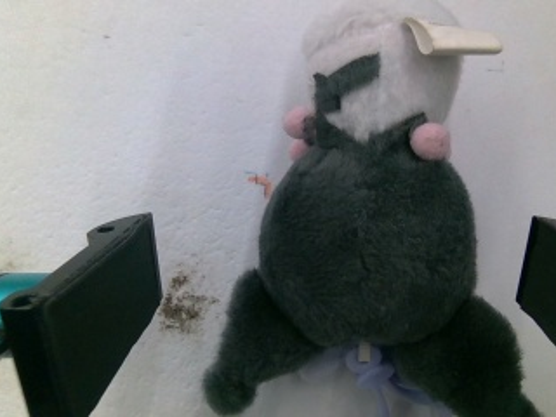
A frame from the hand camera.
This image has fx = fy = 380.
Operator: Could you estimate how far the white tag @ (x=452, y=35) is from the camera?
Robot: 8.7 centimetres
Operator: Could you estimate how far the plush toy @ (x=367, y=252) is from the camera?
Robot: 9.2 centimetres
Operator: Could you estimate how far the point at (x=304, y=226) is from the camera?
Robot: 9.8 centimetres
